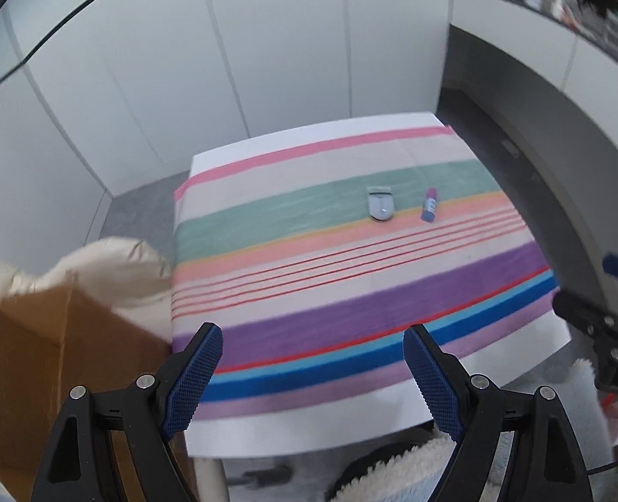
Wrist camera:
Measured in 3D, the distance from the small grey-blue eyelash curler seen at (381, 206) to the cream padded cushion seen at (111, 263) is 410 millimetres.
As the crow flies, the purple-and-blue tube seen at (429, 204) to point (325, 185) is 163 millimetres.
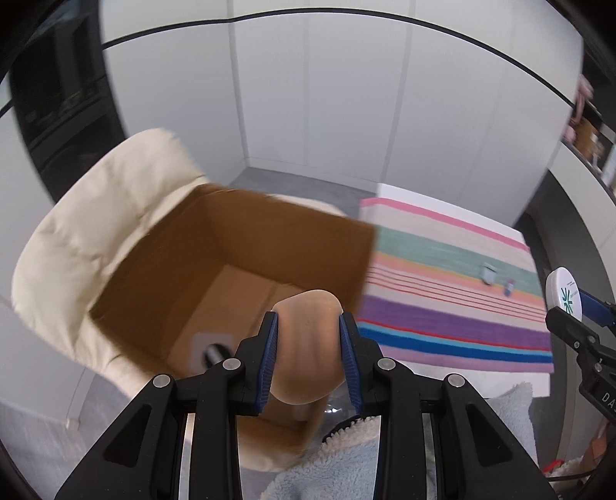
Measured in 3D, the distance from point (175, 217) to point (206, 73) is 1008 millimetres.
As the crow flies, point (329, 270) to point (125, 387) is 395 millimetres.
